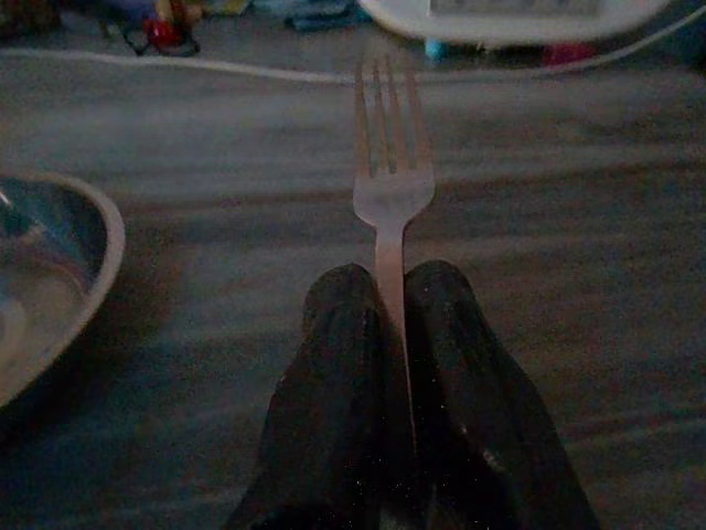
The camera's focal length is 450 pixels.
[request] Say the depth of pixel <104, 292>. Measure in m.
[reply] 0.12 metres.
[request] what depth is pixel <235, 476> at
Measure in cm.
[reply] 11 centimetres.
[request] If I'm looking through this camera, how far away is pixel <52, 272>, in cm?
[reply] 16 centimetres.
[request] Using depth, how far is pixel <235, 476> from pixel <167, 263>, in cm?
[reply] 9 centimetres.
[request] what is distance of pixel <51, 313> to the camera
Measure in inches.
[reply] 6 inches.
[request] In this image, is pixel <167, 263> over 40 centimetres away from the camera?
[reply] No.
